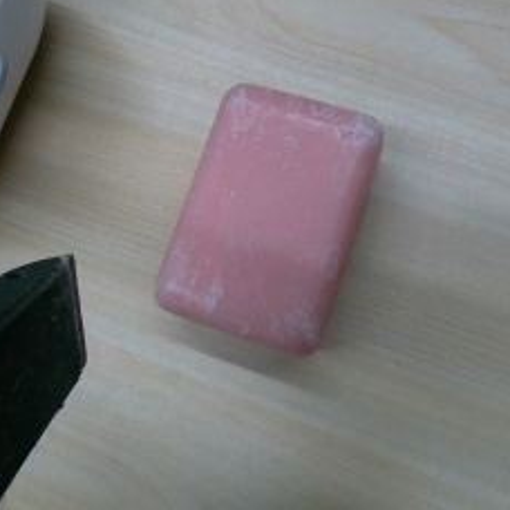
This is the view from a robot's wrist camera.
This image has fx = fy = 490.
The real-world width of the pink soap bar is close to 51 millimeters.
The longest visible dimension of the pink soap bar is 73 millimeters.
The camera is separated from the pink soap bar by 143 millimeters.
